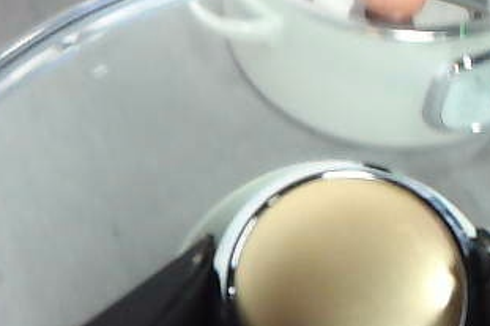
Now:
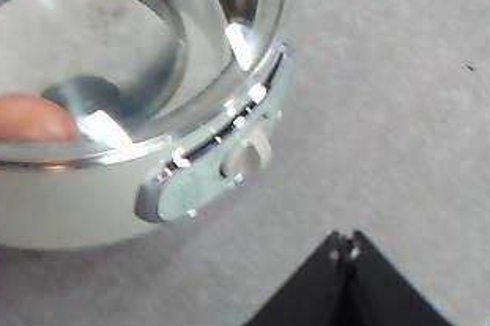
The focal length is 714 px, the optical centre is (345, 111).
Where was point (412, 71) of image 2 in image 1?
out of view
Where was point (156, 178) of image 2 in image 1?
[446, 73]
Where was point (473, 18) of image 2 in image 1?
out of view
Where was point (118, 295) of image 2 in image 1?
hidden
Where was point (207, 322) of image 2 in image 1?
hidden
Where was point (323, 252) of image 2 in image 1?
on the gripper
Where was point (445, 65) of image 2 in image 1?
out of view
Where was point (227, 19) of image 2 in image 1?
out of view
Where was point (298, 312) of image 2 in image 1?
on the gripper
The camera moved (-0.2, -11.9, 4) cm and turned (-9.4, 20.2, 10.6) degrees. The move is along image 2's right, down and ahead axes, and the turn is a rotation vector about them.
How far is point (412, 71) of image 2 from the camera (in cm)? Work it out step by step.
Same point in image 1: out of view, so can't triangulate
Estimated depth ≈ 54.9 cm
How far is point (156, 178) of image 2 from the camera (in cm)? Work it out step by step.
Same point in image 1: (446, 73)
Lens distortion: small
With the camera's turn undone = (446, 73) rotated by (9.4, -20.2, -10.6) degrees = (171, -43)
Shift in y = -43 − 178 = -221 px
Pixels from centre = -43 − 111 = -154 px
Depth = (focal length × move down − pixels from centre × move ahead) / shift = (714 × (-11.9) − (-154) × 4) / (-221) = (-8496.6 − (-616)) / (-221) = -7880.6 / (-221) = 35.7 cm
